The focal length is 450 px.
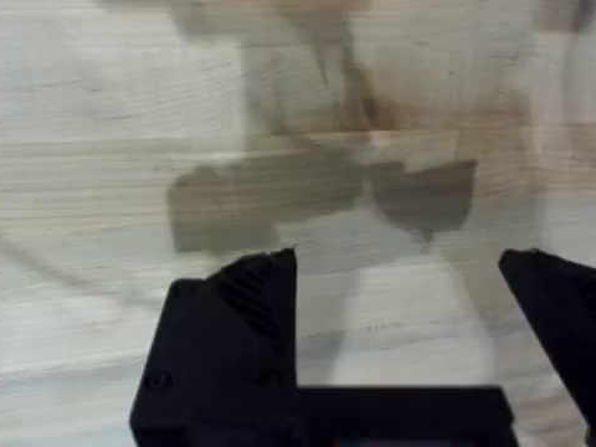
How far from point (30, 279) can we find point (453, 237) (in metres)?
0.264

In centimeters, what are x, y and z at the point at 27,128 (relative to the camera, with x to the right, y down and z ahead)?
(-13.7, -4.8, 23.0)

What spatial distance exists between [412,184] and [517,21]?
0.356 ft

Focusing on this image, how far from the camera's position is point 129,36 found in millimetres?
224

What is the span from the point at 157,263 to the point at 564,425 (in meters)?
0.384

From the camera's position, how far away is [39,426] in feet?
0.970

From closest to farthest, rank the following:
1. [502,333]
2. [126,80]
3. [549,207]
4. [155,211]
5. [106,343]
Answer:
[126,80] < [155,211] < [106,343] < [549,207] < [502,333]

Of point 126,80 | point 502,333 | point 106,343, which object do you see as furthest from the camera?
point 502,333

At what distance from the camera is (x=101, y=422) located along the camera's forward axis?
0.304m

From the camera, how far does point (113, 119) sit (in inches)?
9.31

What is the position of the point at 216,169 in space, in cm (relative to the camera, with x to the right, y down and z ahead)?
(-4.6, -3.1, 25.7)

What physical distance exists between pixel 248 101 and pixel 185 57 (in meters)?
0.039

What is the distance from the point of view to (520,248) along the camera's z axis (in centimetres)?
32.0

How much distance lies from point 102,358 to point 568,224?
329 mm

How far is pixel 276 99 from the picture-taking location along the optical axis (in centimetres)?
24.9

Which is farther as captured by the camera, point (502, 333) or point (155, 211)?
point (502, 333)

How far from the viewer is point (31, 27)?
0.215 m

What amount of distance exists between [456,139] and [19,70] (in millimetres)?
242

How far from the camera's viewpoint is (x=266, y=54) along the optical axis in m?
0.240

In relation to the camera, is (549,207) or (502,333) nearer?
(549,207)

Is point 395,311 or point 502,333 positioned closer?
point 395,311

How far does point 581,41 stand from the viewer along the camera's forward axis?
0.896ft

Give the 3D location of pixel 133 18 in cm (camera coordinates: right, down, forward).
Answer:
(-8.0, -10.0, 22.2)
